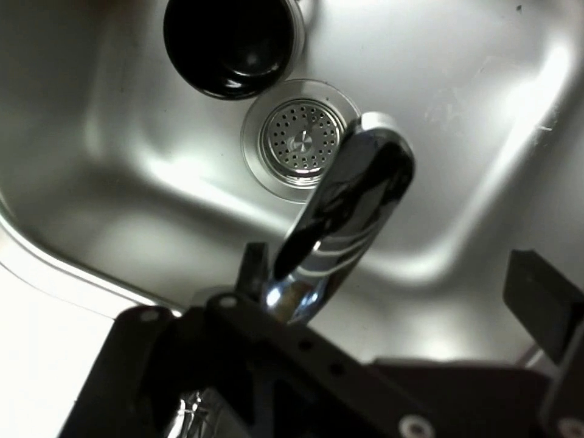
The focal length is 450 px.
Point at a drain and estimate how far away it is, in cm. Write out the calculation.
Location: (298, 117)
Edge pixels: (259, 182), (324, 84)
Apparent size = √((324 - 259)² + (182 - 84)²) = 118 px
Real size ≈ 11.1 cm
Depth = focal length × real size / apparent size = 450 × 11.1 / 118 = 42.3 cm
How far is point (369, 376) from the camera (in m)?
0.081
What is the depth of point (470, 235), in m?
0.443
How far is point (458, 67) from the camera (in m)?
0.394
